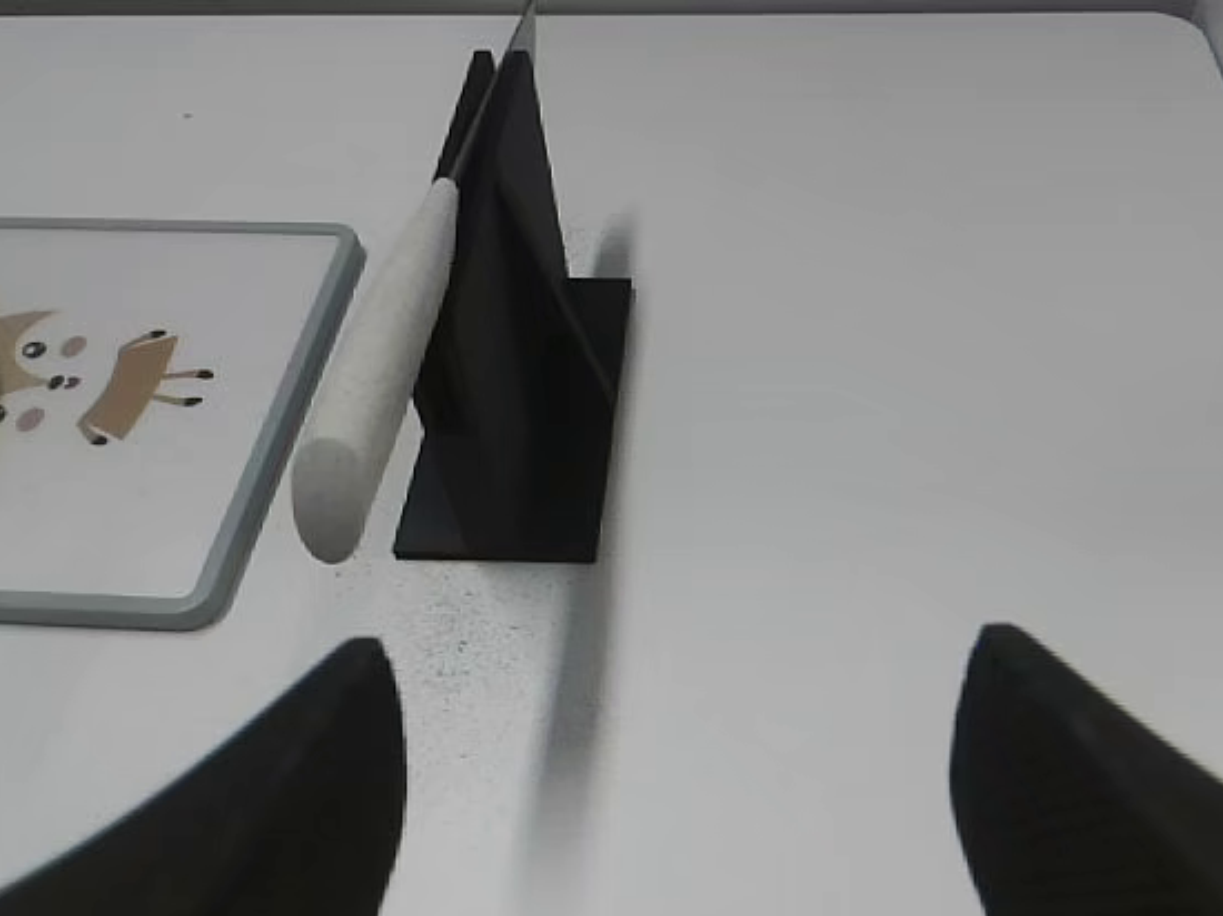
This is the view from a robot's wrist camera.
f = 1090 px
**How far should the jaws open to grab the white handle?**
About 0.020 m.

